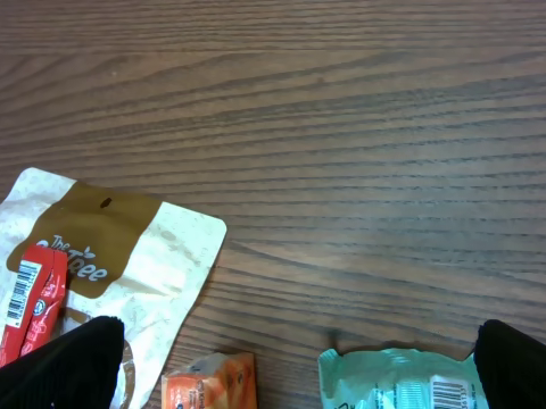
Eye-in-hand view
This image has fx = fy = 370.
### Suppose the barcode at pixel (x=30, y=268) gets towed away from the teal packet at pixel (x=394, y=378). Which side of the barcode is at the front, left or right?
left

### Which direction, left or right, in the image should the teal packet at pixel (x=394, y=378) be carried to place it onto the barcode?
left

